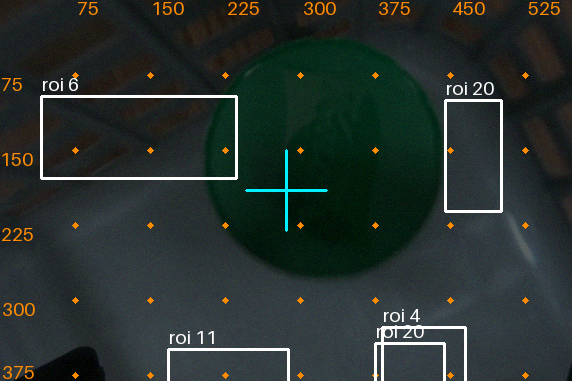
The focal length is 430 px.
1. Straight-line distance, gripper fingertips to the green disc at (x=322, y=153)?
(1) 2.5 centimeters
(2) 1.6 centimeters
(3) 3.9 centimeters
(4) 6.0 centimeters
(4)
